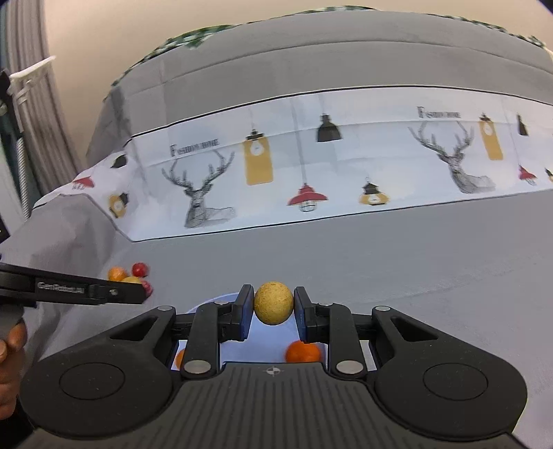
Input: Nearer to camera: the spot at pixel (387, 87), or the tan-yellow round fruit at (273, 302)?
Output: Closer: the tan-yellow round fruit at (273, 302)
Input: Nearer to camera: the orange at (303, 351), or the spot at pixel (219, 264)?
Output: Closer: the orange at (303, 351)
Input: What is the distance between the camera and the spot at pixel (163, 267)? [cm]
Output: The camera is 44cm from the spot at pixel (163, 267).
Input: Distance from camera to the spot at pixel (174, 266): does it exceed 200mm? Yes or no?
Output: yes
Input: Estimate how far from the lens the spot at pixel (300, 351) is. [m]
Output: Approximately 0.23m.
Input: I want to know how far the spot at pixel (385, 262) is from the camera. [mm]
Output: It's 351mm away.
